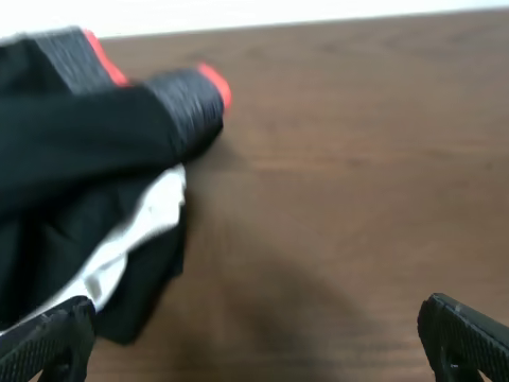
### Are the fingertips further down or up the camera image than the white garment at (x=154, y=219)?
Down

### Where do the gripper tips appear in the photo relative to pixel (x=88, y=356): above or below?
Above

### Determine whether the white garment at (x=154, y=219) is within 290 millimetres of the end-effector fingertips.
Yes

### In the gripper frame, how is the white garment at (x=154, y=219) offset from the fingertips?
63 millimetres to the left, 35 millimetres down, 109 millimetres forward

